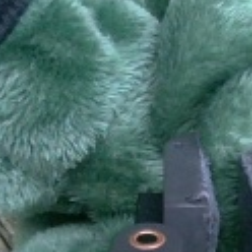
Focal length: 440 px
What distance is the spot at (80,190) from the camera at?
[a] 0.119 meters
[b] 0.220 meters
a
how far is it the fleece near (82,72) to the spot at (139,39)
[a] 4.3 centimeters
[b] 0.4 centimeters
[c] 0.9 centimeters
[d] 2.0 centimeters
d
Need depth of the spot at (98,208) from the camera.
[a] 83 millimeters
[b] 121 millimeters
b
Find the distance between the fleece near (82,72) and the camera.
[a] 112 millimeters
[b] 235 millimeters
a
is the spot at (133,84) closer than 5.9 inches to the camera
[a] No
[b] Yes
b
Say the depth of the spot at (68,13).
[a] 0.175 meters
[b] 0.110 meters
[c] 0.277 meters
b
